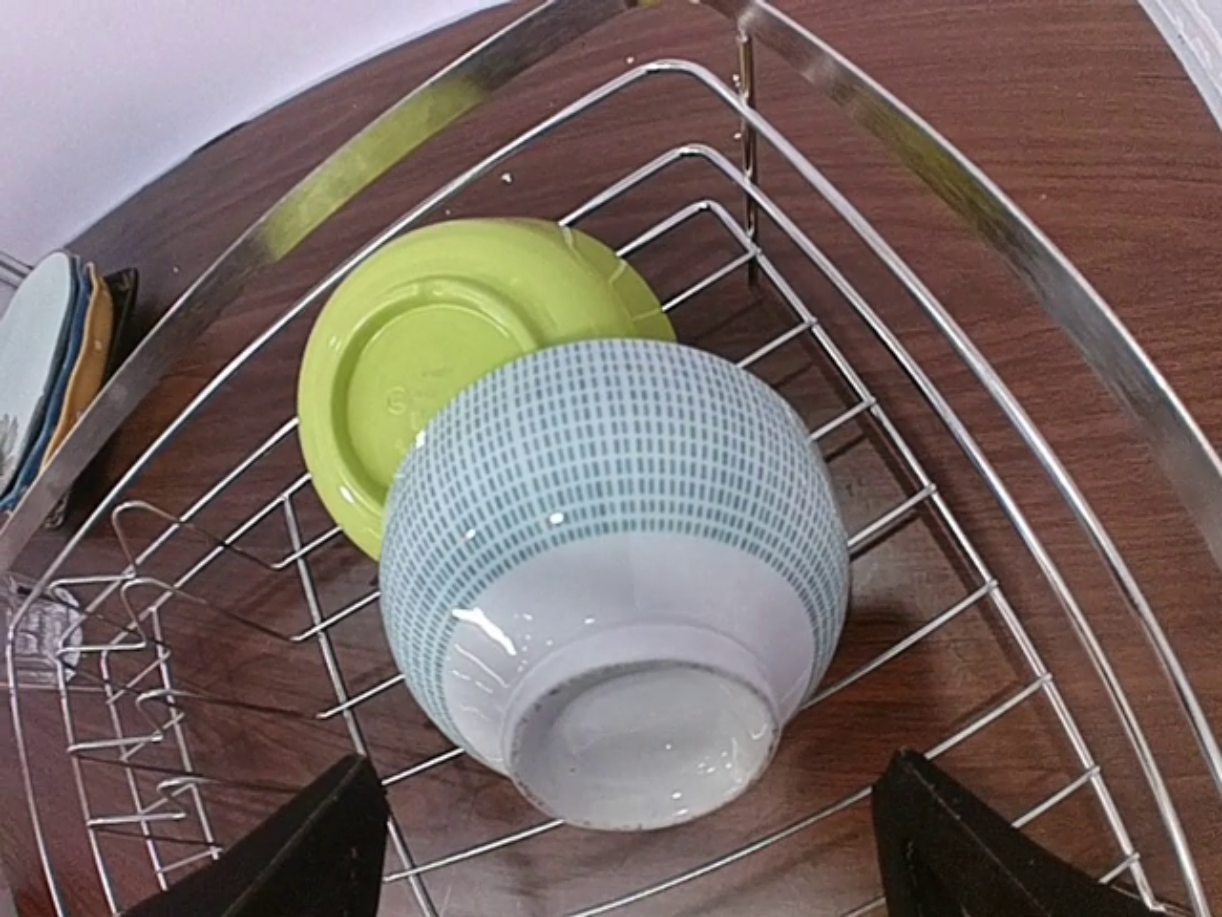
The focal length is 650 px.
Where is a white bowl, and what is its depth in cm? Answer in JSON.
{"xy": [617, 549], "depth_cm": 10.0}
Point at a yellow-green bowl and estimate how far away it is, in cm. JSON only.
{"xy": [461, 297], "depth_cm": 14.0}
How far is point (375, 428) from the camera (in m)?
0.149
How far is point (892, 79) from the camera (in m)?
0.225
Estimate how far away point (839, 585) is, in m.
0.121
